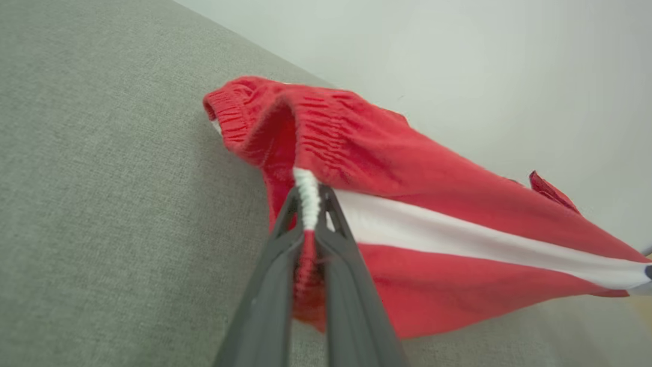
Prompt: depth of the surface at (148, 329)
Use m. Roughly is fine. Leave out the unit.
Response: 0.11

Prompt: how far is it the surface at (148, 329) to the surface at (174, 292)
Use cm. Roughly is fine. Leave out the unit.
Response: 2

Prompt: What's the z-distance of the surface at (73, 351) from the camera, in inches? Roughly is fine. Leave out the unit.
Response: 4

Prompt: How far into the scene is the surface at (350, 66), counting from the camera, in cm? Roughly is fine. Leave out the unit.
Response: 59

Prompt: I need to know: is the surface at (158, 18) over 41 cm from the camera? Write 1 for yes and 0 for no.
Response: 0

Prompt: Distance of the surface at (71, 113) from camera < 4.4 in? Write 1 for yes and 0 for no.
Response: 0

